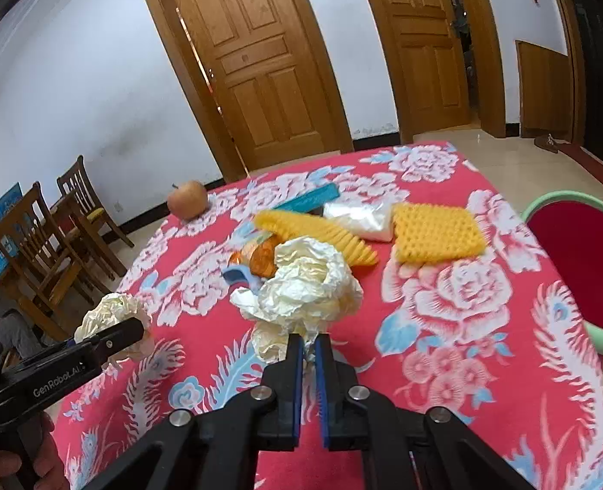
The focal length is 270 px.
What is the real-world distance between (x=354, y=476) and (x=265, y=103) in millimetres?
2115

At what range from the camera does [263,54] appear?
155.0 centimetres

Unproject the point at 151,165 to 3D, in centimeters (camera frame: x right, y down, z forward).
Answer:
(-119.3, -66.8, 182.2)

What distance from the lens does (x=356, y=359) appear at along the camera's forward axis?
16.3 centimetres

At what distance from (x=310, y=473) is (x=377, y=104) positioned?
1913mm

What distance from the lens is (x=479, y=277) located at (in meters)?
0.179

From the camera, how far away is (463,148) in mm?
1555

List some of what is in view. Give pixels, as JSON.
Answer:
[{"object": "green-rimmed bin", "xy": [564, 204]}]

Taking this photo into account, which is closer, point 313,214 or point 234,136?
point 313,214

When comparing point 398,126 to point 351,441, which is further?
point 398,126

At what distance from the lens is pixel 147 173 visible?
1862 mm

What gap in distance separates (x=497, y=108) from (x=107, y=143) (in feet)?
10.277

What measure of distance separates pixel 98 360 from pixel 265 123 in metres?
2.083

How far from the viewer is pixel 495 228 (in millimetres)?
213

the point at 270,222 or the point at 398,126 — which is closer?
the point at 270,222

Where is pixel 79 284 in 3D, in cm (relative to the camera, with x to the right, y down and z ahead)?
(-162.9, 22.9, 141.7)

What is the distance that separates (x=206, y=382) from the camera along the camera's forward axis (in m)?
0.179

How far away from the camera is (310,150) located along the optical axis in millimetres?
2023
